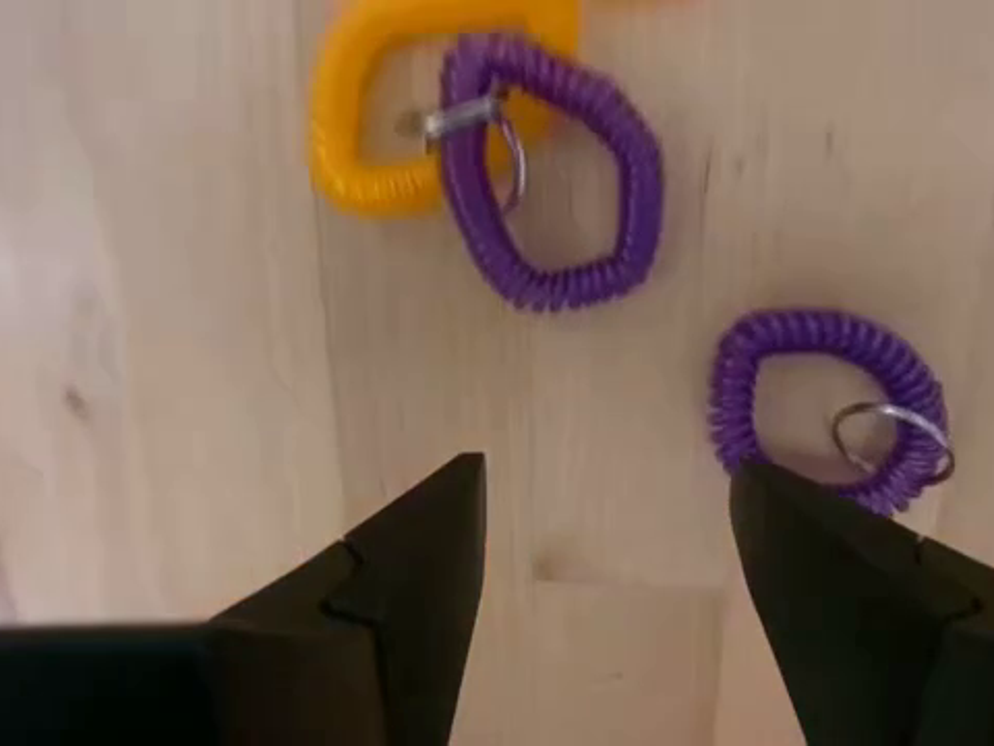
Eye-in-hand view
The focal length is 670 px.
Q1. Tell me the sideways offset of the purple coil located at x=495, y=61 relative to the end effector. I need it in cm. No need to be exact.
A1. 2 centimeters to the left

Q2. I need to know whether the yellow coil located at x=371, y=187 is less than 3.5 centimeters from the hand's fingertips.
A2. no

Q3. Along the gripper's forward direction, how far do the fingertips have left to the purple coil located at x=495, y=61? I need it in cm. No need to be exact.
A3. 3 centimeters

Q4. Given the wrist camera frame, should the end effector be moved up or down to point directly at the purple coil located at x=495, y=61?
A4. up

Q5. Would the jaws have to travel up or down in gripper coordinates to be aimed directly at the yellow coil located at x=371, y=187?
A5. up

